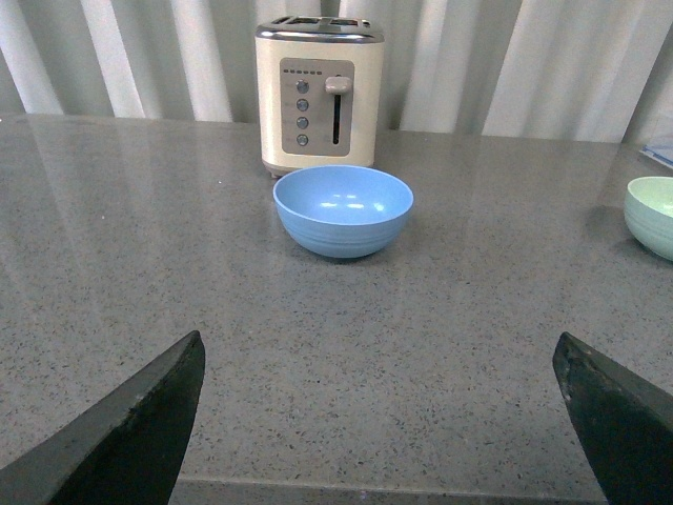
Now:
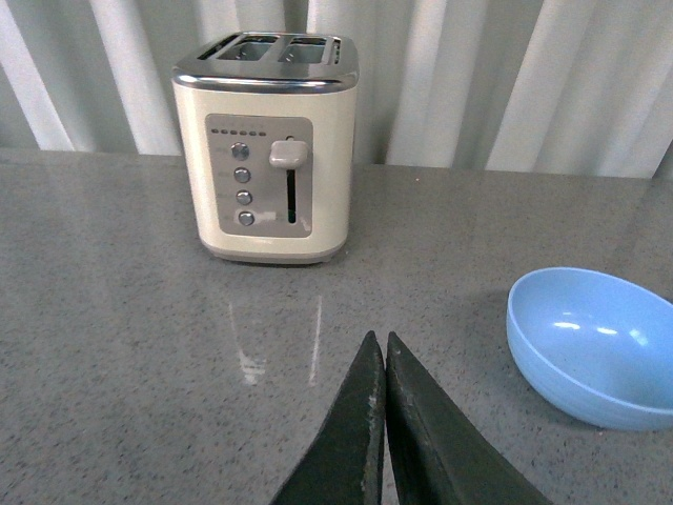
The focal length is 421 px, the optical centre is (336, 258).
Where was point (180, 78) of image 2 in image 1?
[261, 33]
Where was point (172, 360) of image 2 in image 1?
[254, 227]
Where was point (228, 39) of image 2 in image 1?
[284, 19]
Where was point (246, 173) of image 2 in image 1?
[305, 103]
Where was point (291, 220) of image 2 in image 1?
[335, 141]
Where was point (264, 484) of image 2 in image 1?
[328, 278]
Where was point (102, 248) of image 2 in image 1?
[186, 173]
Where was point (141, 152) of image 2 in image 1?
[198, 119]
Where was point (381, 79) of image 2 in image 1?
[396, 59]
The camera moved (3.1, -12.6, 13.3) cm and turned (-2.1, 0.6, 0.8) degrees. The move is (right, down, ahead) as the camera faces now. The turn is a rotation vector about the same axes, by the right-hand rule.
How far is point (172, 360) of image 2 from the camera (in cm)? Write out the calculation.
In image 1: (254, 227)
Lens distortion: small
With the camera's turn undone = (254, 227) rotated by (2.1, -0.6, -0.8) degrees = (249, 213)
Shift in y = 213 - 360 = -147 px
Pixels from centre = 213 - 258 = -45 px
Depth = (focal length × move down - pixels from centre × move ahead) / shift = (421 × (-12.6) - (-45) × 13.3) / (-147) = (-5304.6 - (-598.5)) / (-147) = -4706.1 / (-147) = 32.0 cm
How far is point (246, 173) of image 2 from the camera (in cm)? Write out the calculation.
In image 1: (305, 103)
Lens distortion: small
With the camera's turn undone = (305, 103) rotated by (2.1, -0.6, -0.8) degrees = (298, 86)
Shift in y = 86 - 173 = -87 px
Pixels from centre = 86 - 258 = -172 px
Depth = (focal length × move down - pixels from centre × move ahead) / shift = (421 × (-12.6) - (-172) × 13.3) / (-87) = (-5304.6 - (-2287.6)) / (-87) = -3017 / (-87) = 34.7 cm
